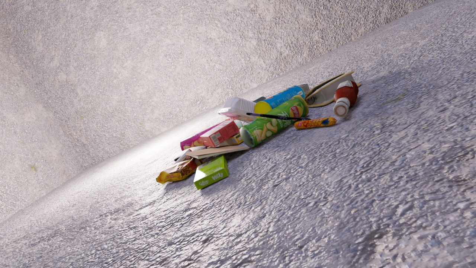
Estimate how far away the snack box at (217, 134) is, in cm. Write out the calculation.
Opposite edges: (203, 144), (235, 124)
True size across the line of sight ≈ 13.0 cm
Apparent size = √((235 − 203)² + (144 − 124)²) = 38 px
Focal length ≈ 340 px
Distance from the camera = focal length × true size / apparent size = 340 × 13.0 / 38 = 116.3 cm
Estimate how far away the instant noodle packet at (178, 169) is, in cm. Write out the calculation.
Opposite edges: (158, 182), (200, 160)
True size across the line of sight ≈ 15.0 cm
Apparent size = √((200 − 158)² + (182 − 160)²) = 47 px
Distance from the camera = focal length × true size / apparent size = 340 × 15.0 / 47 = 108.5 cm
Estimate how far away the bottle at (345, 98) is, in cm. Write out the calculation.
Opposite edges: (352, 80), (337, 115)
True size across the line of sight ≈ 9.9 cm
Apparent size = √((352 − 337)² + (115 − 80)²) = 38 px
Distance from the camera = focal length × true size / apparent size = 340 × 9.9 / 38 = 88.6 cm
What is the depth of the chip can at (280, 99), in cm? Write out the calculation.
Opposite edges: (253, 110), (308, 88)
True size across the line of sight ≈ 19.7 cm
Apparent size = √((308 − 253)² + (110 − 88)²) = 59 px
Distance from the camera = focal length × true size / apparent size = 340 × 19.7 / 59 = 113.5 cm
